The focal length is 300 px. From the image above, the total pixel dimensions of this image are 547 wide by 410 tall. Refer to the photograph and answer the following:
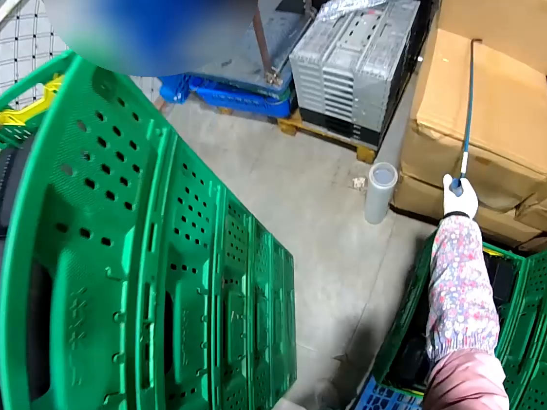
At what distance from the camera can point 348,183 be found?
1.543 meters

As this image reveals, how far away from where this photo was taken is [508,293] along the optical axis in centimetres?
86.7

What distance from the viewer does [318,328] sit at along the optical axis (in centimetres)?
130.2

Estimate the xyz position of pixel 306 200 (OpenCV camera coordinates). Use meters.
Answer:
(0.174, -0.025, 1.577)

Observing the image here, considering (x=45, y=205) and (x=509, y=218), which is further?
(x=509, y=218)

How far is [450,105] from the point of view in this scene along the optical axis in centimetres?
66.6

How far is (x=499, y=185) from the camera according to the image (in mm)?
749

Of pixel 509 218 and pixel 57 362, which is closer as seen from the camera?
pixel 57 362

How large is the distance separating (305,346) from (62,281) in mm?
1257

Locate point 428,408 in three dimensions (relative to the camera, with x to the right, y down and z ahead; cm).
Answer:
(16.7, 22.8, 24.2)

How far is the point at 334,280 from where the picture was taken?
1.387m

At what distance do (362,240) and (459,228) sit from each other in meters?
0.986

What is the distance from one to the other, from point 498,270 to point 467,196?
677 millimetres

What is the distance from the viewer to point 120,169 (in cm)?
30.8

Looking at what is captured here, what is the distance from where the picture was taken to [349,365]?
1.226m

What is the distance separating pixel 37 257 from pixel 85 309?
0.071 meters

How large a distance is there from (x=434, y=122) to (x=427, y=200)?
0.350 metres

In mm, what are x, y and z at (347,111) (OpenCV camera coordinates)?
(319, -402, 1221)

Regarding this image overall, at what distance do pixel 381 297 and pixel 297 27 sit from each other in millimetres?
1342

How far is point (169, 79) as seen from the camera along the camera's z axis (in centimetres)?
196.7
